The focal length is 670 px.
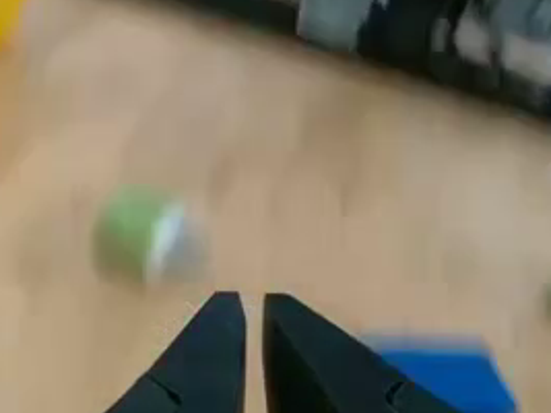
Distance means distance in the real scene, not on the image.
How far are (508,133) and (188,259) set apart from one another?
312mm

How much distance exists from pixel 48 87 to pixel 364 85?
24.3 cm

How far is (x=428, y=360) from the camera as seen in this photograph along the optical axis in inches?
11.34

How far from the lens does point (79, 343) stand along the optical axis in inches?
10.14

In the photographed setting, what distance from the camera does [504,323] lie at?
1.153ft

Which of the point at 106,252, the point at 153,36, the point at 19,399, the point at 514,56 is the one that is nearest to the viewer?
the point at 19,399

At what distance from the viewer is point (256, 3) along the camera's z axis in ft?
1.804

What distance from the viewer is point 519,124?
0.547 m

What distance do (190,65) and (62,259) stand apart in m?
0.218

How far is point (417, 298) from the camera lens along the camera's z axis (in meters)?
0.345

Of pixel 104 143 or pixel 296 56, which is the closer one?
pixel 104 143

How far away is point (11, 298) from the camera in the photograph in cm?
26.4

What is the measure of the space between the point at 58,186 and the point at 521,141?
35.3cm

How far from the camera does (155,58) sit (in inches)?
18.14

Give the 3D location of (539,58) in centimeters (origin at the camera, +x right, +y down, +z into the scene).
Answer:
(23.1, -13.1, 62.4)

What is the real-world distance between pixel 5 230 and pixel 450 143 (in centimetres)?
31.8

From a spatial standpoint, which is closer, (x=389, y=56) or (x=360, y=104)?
(x=360, y=104)

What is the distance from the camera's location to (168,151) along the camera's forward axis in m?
0.378

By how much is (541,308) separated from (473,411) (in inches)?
4.50

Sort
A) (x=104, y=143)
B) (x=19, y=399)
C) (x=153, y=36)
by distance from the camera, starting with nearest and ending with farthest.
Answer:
1. (x=19, y=399)
2. (x=104, y=143)
3. (x=153, y=36)

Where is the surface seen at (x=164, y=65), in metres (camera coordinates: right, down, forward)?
(-0.078, -0.098, 0.456)

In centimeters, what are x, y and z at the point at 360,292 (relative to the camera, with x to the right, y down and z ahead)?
(4.0, 4.2, 33.6)

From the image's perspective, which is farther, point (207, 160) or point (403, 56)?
point (403, 56)
